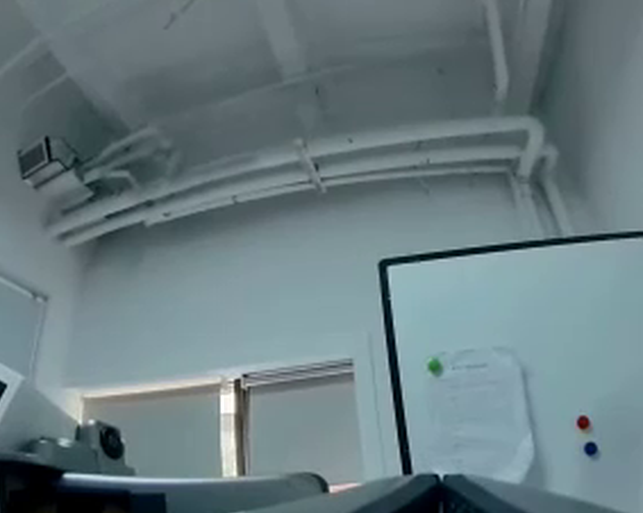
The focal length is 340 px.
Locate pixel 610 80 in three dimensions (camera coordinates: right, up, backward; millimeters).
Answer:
(1393, 1004, -1300)

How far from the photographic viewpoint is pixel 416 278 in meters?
0.801

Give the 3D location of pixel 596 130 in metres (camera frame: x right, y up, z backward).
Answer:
(1.492, 0.801, -1.519)

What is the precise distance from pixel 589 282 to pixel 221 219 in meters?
2.433

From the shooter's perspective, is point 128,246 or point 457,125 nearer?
point 457,125

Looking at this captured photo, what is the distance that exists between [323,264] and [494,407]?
1.643m

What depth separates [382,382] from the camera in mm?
1701

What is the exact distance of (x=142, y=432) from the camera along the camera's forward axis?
214.4 centimetres

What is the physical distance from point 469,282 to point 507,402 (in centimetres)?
29.9

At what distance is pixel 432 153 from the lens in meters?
1.924

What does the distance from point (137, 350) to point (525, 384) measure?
2.474m

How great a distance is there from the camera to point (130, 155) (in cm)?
245.7

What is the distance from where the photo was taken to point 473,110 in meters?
2.318

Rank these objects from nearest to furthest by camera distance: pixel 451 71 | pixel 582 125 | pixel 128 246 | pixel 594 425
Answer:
pixel 594 425 < pixel 582 125 < pixel 451 71 < pixel 128 246

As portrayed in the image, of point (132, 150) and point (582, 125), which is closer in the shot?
point (582, 125)

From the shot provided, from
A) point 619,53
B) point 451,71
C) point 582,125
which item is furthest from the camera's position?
point 451,71

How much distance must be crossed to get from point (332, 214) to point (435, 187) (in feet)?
2.308

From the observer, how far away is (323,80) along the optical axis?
2.391 m

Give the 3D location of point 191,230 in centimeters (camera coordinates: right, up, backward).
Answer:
(-97.4, 20.4, -268.8)

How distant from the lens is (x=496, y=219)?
6.388ft

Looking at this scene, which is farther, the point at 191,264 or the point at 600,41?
the point at 191,264

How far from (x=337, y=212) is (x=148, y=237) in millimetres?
1567

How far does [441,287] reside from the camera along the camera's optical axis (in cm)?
77.0
